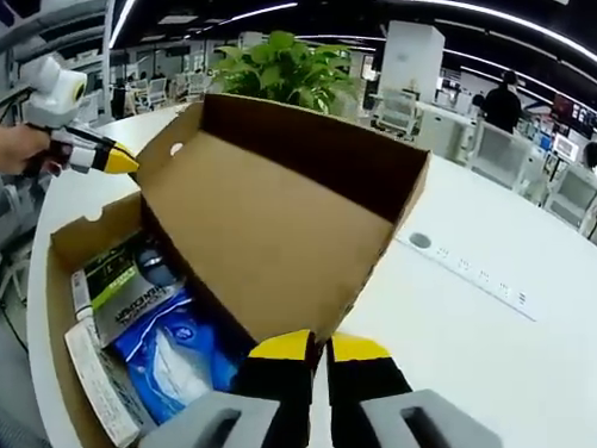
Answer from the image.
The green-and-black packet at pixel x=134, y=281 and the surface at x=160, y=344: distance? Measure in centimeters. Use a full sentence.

The vector from the green-and-black packet at pixel x=134, y=281 to the surface at x=160, y=344 has a length of 8.8 centimeters.

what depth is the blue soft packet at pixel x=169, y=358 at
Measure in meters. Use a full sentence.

The distance between the lens and the blue soft packet at pixel x=169, y=358 is 0.166 meters.

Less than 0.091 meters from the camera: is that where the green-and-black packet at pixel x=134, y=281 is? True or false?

false

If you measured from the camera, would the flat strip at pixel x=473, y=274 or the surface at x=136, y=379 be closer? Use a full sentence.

Comparing how far the flat strip at pixel x=473, y=274 and the surface at x=136, y=379 are from the camera, the nearer is the surface at x=136, y=379.

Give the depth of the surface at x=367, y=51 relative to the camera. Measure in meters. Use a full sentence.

From the lens, the surface at x=367, y=51 is about 4.942 meters away.

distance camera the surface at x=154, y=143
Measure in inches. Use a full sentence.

The z-distance from the camera to the surface at x=154, y=143 is 11.0 inches.

